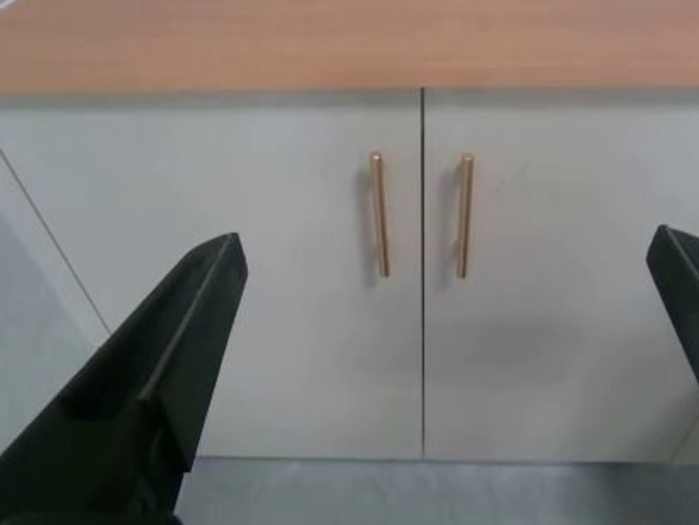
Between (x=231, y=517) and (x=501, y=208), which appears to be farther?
(x=231, y=517)

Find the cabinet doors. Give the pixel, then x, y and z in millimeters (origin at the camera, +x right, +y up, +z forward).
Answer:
[581,335], at (263, -82, 601)

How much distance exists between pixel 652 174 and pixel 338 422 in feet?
1.658

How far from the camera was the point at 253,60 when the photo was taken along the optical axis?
0.404 metres

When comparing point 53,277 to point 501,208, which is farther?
point 53,277

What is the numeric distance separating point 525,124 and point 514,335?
26.8 cm

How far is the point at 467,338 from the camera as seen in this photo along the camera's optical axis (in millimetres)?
614

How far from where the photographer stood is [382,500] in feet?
2.907

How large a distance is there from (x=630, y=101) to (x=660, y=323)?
0.963 ft

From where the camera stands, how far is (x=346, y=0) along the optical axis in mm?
493

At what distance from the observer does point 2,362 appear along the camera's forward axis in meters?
0.533

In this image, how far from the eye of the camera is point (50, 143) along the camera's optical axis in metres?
0.473

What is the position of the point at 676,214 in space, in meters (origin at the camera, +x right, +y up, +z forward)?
(0.297, 0.044, 0.473)

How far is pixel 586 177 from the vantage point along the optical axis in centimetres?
45.3

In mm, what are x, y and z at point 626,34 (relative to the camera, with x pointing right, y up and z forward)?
(217, 178, 412)

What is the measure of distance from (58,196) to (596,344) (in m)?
0.567

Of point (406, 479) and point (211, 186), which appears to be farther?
point (406, 479)

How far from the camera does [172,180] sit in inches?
19.42
